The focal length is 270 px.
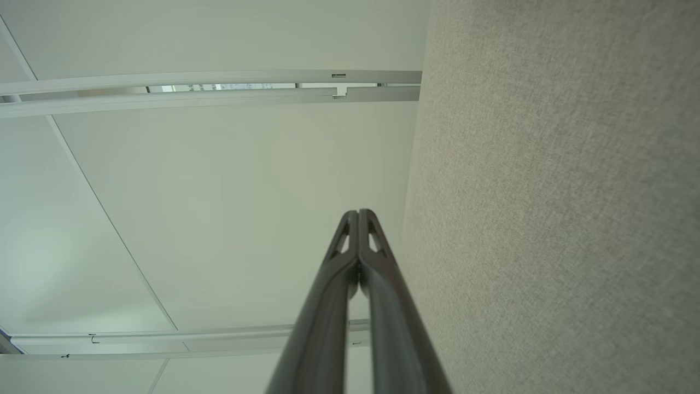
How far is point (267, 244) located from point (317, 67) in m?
0.57

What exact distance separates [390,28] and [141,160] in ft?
2.42

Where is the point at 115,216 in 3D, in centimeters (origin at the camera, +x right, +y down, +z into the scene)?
(-71.3, 6.3, 80.2)

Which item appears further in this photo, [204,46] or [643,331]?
[204,46]

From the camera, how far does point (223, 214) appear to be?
2.724 feet

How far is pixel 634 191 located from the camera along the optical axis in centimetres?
11.7

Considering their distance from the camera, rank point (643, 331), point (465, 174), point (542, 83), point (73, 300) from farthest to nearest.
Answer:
point (73, 300) → point (465, 174) → point (542, 83) → point (643, 331)

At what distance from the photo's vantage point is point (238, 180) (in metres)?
0.78

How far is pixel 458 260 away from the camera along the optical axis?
285mm

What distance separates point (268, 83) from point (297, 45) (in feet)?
0.38

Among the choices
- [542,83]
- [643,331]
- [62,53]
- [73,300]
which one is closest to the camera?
[643,331]

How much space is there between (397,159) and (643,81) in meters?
0.68

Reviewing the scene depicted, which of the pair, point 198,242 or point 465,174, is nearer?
point 465,174

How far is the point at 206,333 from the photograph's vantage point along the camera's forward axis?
1079 millimetres

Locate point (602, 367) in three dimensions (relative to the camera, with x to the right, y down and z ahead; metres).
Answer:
(0.136, 0.093, 0.137)

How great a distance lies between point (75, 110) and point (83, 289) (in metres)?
0.67

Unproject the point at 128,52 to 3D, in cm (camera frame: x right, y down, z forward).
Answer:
(-52.1, -33.7, 61.5)

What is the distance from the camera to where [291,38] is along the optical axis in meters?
0.63

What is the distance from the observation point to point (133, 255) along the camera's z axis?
2.870 ft

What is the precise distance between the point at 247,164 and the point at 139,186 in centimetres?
32.3

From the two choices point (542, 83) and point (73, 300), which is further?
point (73, 300)

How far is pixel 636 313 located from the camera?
12.0 cm

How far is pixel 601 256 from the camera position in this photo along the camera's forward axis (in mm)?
135
